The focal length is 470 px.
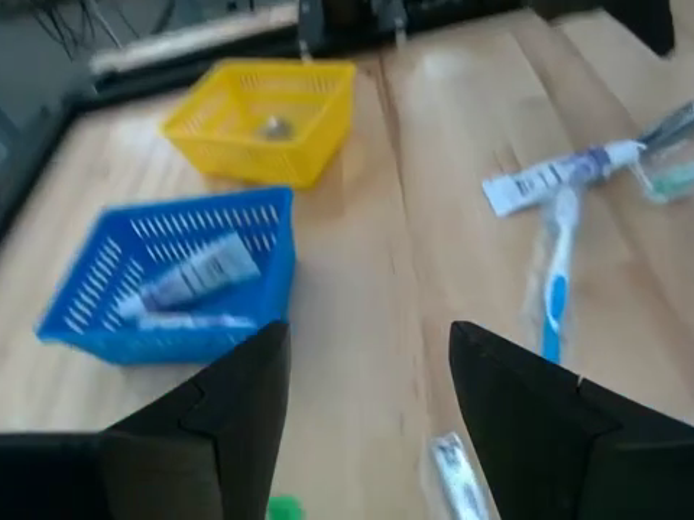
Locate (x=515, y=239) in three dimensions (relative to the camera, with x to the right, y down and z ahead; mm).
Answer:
(113, -14, 320)

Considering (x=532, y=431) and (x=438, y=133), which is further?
(x=438, y=133)

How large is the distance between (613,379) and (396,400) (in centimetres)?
11.4

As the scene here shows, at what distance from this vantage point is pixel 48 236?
17.19 inches

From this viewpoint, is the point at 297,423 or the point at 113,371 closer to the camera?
the point at 297,423

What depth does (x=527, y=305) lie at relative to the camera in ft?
0.935

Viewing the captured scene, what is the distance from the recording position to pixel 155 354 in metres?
0.290

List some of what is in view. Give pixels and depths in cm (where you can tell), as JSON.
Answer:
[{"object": "blue bin", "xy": [96, 295], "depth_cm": 32.0}, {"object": "white tube", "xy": [190, 275], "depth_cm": 32.5}, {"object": "yellow bin", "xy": [226, 137]}]

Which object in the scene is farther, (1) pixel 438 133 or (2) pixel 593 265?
(1) pixel 438 133

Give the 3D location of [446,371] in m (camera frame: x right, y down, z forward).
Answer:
(0.056, 0.064, 0.269)

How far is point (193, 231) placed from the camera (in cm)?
34.6

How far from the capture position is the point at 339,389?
275 millimetres

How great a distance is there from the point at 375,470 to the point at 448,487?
3.9 centimetres

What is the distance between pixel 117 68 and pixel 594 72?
576 mm

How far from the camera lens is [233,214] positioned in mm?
333

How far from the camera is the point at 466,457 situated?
0.757 ft

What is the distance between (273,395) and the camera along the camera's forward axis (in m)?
0.088

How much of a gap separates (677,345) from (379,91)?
341 millimetres
